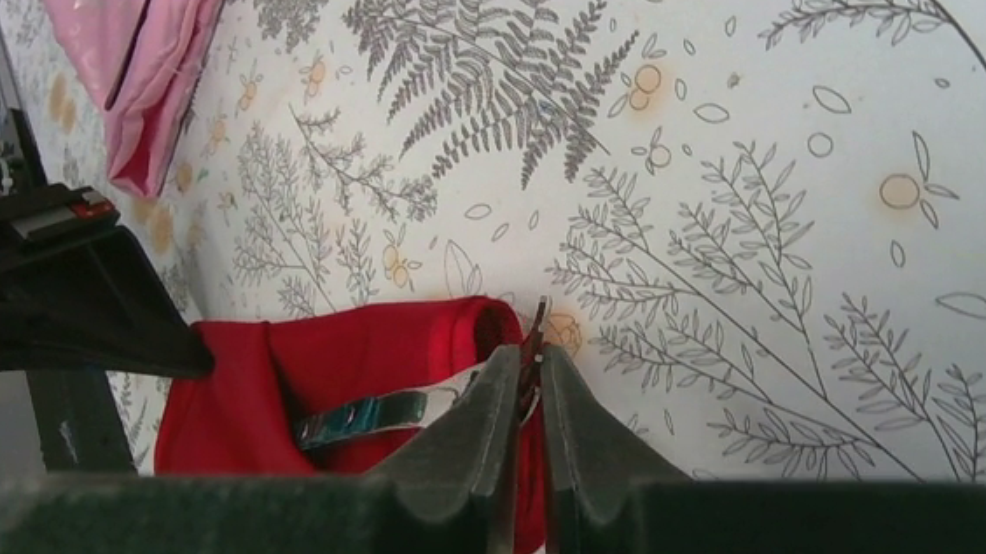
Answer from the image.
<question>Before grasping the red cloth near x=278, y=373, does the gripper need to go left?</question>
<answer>yes</answer>
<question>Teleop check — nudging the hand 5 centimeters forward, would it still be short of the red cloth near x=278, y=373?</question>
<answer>yes</answer>
